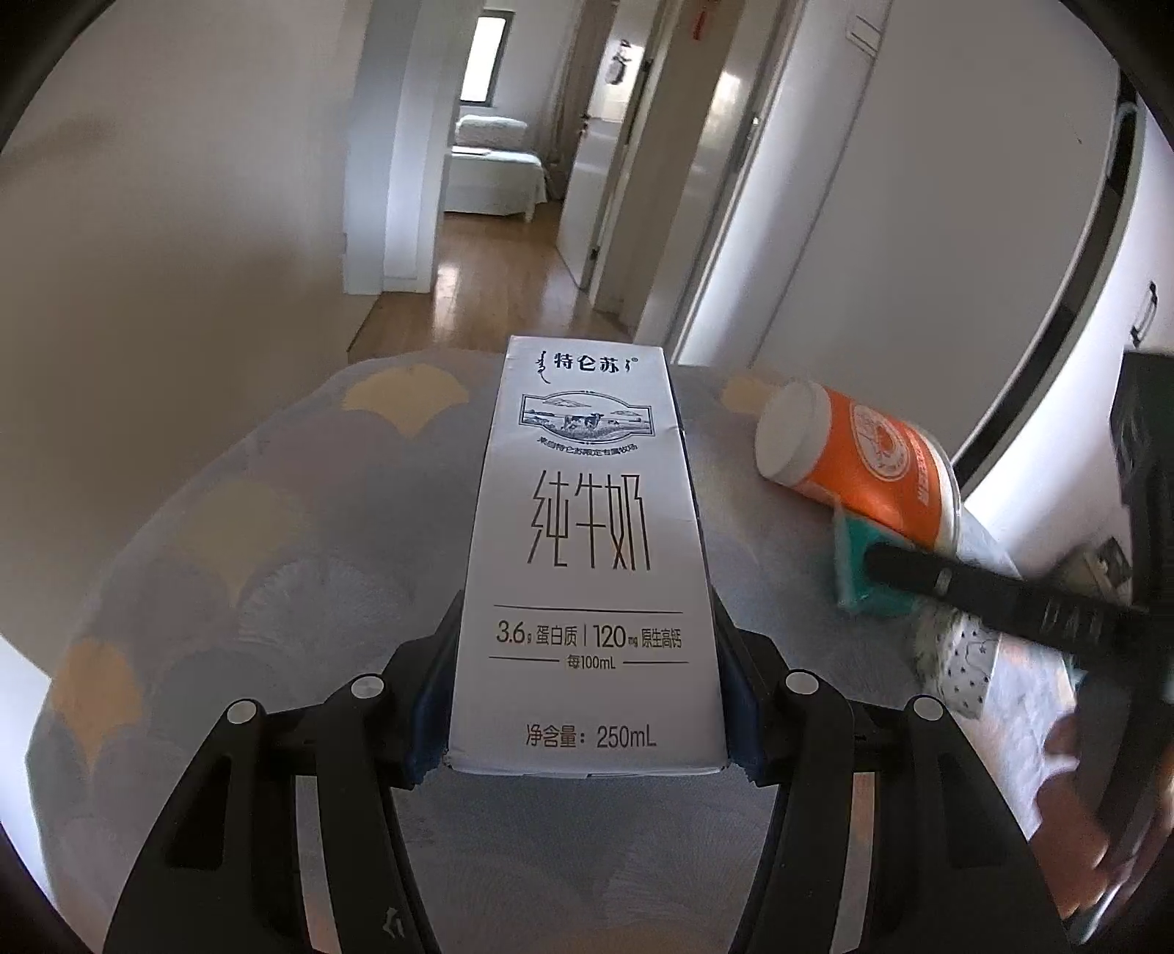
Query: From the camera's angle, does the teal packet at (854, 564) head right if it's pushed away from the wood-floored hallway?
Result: Yes
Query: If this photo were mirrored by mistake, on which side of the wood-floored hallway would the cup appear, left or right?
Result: Left
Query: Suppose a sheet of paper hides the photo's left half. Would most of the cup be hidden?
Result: No
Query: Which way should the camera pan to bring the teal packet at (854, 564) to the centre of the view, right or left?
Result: Right
